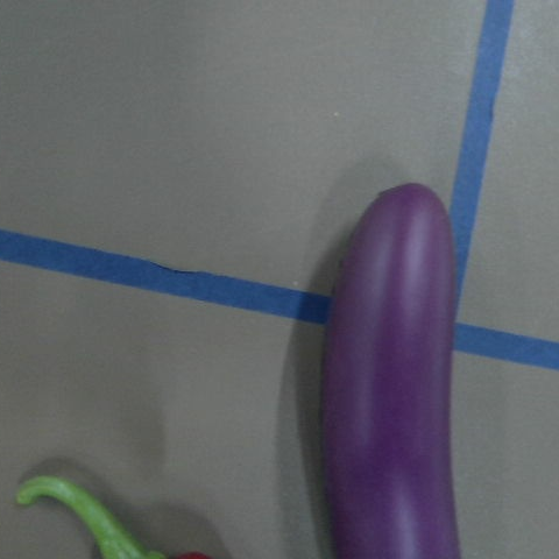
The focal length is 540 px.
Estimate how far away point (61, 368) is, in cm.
18.4
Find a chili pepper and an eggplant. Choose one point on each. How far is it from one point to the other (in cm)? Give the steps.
Chili pepper: pixel (50, 488), depth ≈ 17.5 cm
Eggplant: pixel (391, 315), depth ≈ 15.8 cm
Gap across the image ≈ 12.3 cm
Depth gap = 17.5 − 15.8 = 1.7 cm
Total distance = √(gap across the image² + depth gap²) = √(12.3² + 1.7²) = 12.4 cm
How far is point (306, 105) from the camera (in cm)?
18.8
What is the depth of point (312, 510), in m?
0.190
